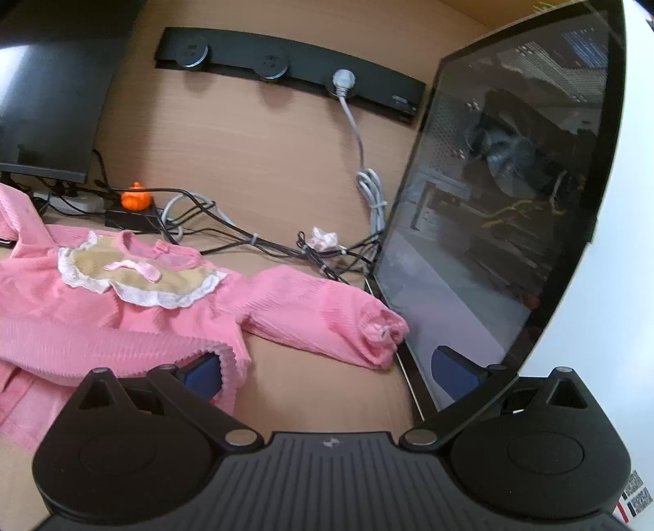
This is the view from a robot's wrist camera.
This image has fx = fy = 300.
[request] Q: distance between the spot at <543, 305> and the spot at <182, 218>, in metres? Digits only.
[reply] 0.553
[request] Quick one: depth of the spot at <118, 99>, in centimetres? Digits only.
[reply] 39.8
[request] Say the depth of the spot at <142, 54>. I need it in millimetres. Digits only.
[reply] 367
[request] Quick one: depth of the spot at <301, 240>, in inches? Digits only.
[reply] 20.4
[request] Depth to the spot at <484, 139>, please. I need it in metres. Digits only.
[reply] 0.265
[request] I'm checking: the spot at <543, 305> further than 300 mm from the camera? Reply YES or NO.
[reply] NO
